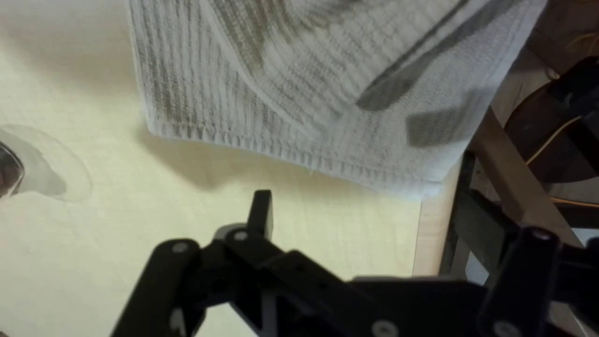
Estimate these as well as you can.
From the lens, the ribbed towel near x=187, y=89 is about 234 millimetres away.
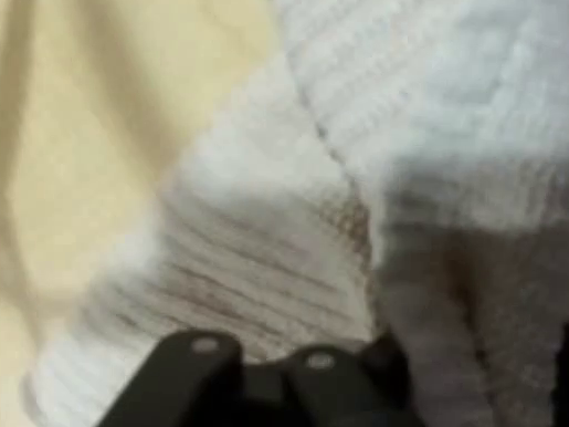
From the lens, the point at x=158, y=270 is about 184 millimetres away.
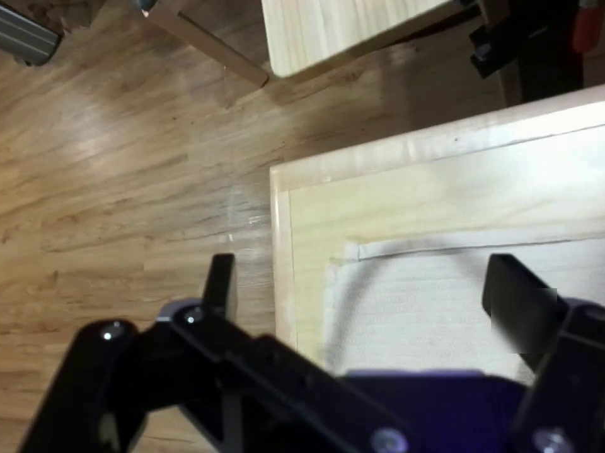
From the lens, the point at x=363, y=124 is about 1207 millimetres away.
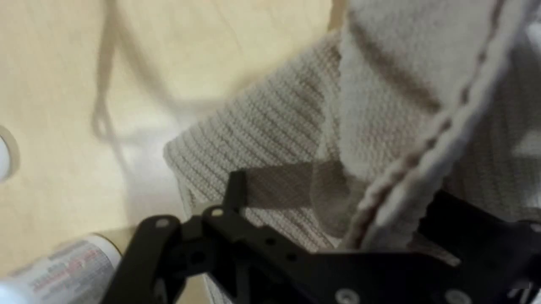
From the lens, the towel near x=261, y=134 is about 151 millimetres away.
